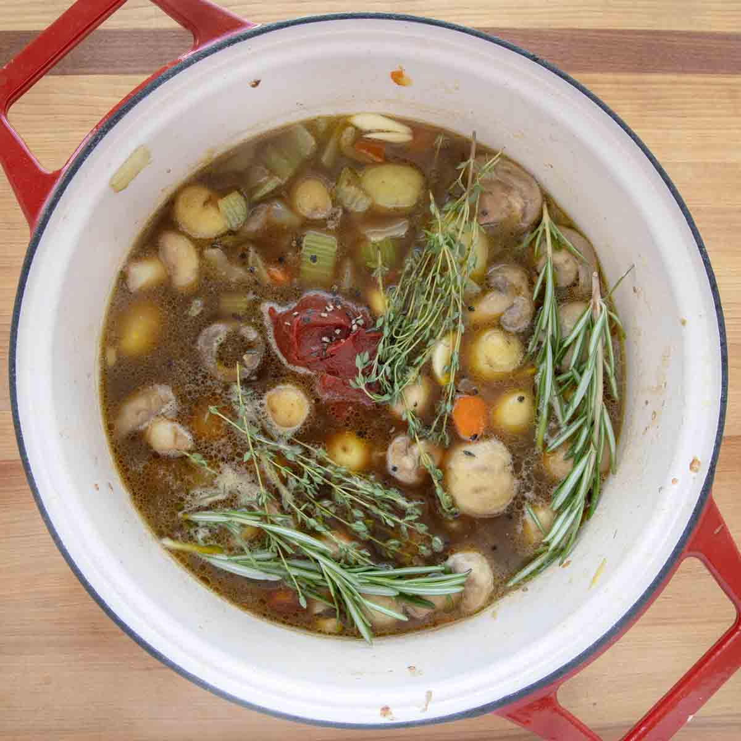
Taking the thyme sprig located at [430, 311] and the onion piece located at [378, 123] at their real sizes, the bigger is the thyme sprig.
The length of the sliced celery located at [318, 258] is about 2.3 centimetres.
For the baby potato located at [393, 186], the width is 2.1 centimetres.
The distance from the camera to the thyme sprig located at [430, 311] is 48.9 centimetres.
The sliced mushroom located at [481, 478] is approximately 3.3 centimetres in width.
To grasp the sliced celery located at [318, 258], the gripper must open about 1.6 centimetres.
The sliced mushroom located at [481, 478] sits 50.9 centimetres from the camera.
